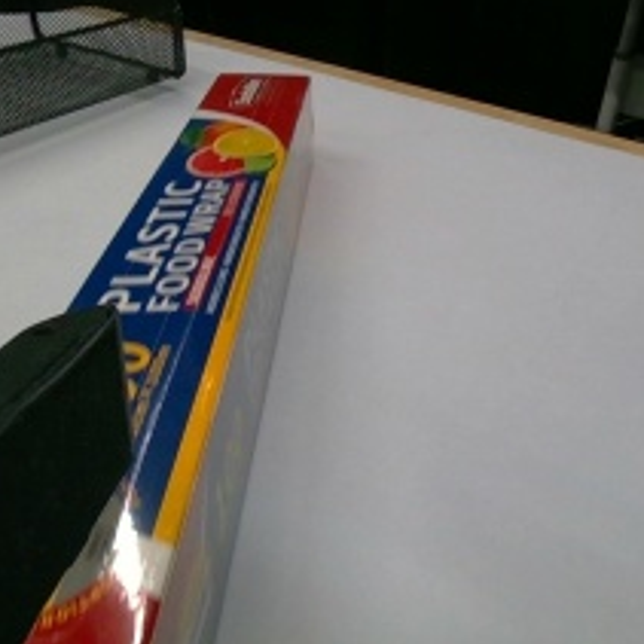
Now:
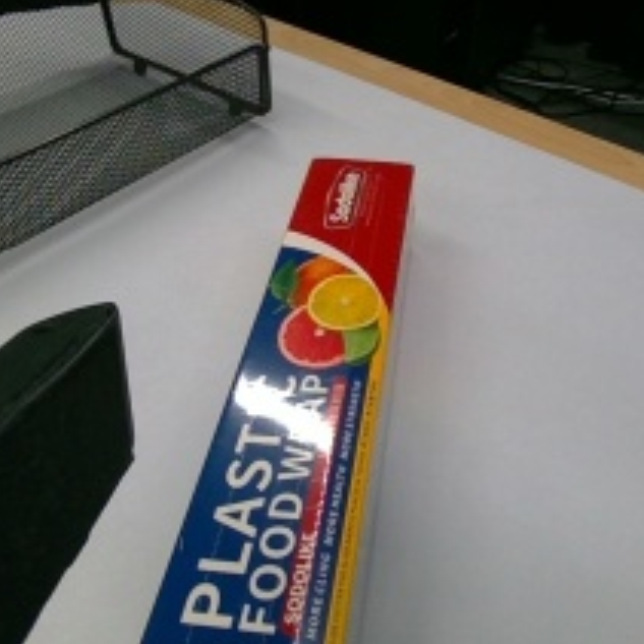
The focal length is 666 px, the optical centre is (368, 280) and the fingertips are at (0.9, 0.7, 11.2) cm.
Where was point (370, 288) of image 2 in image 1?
[269, 136]
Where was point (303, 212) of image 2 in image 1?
[211, 99]
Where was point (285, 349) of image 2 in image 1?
[192, 169]
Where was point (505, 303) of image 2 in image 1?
[398, 193]
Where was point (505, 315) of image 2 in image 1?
[398, 201]
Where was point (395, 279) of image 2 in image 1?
[291, 131]
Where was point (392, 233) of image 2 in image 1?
[289, 110]
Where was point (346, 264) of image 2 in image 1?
[247, 123]
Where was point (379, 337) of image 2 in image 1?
[276, 162]
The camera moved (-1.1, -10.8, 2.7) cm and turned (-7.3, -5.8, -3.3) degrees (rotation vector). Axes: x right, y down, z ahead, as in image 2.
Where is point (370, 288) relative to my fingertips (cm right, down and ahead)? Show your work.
In image 1: (269, 136)
Lens distortion: small
Without the rotation = (269, 136) rotated by (7.3, 5.8, 3.3) degrees = (346, 42)
Parallax in y = 42 - 288 = -246 px
Pixels from centre = 42 - 280 = -238 px
Depth = (focal length · move down - pixels from centre · move ahead) / parallax = (666 · (-10.8) - (-238) · 2.7) / (-246) = (-7192.8 - (-642.6)) / (-246) = -6550.2 / (-246) = 26.6 cm
Right of the camera = (x - centre x) · depth / focal length = (370 - 368) · 26.6 / 666 = 0.1 cm
Down from the camera = (y - centre y) · depth / focal length = (288 - 280) · 26.6 / 666 = 0.3 cm
From the fingertips = (right, down, depth) - fingertips = (0.1, 0.3, 26.6) - (0.9, 0.7, 11.2) = (-0.8, -0.4, 15.4) cm
Would the fingertips close on that exact spot? no
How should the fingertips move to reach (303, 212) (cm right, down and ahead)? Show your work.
In image 1: (211, 99)
Lens distortion: small
Without the rotation = (211, 99) rotated by (7.3, 5.8, 3.3) degrees = (289, 1)
Parallax in y = 1 - 212 = -211 px
Pixels from centre = 1 - 280 = -279 px
Depth = (focal length · move down - pixels from centre · move ahead) / parallax = (666 · (-10.8) - (-279) · 2.7) / (-211) = (-7192.8 - (-753.3)) / (-211) = -6439.5 / (-211) = 30.5 cm
Right of the camera = (x - centre x) · depth / focal length = (303 - 368) · 30.5 / 666 = -3.0 cm
Down from the camera = (y - centre y) · depth / focal length = (212 - 280) · 30.5 / 666 = -3.1 cm
From the fingertips = (right, down, depth) - fingertips = (-3.0, -3.1, 30.5) - (0.9, 0.7, 11.2) = (-3.9, -3.8, 19.3) cm
Would the fingertips close on that exact spot? no
